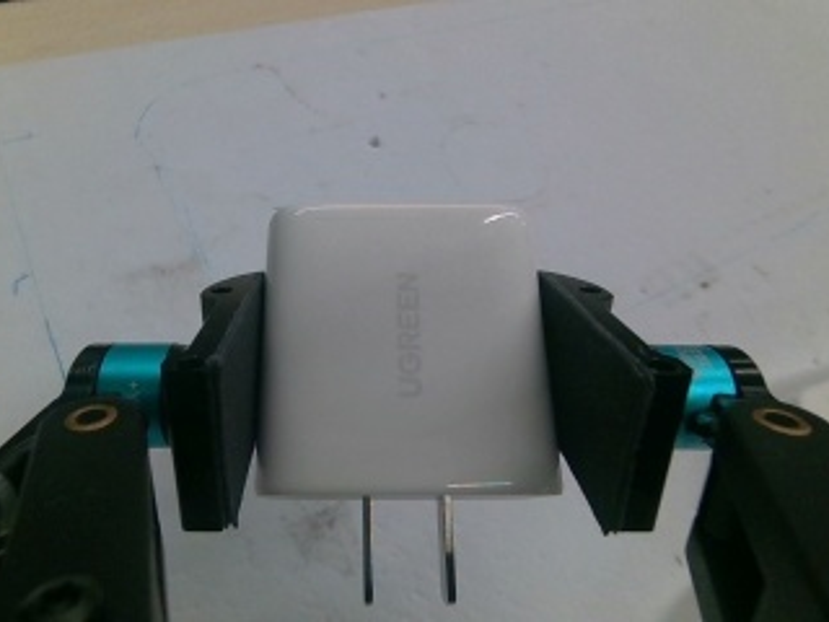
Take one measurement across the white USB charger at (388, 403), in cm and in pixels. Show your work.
Actual size: about 4.9 cm
Opposite edges: (265, 403), (547, 403)
Apparent size = 547 - 265 = 282 px
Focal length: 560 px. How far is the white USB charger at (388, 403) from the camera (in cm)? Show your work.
Distance from the camera = focal length * actual size / apparent size = 560 * 4.9 / 282 = 9.7 cm
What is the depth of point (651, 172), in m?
0.269
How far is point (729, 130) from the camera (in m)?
0.299
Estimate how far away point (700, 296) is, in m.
0.229
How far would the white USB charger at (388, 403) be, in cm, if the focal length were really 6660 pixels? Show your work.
Distance from the camera = focal length * actual size / apparent size = 6660 * 4.9 / 282 = 115.7 cm
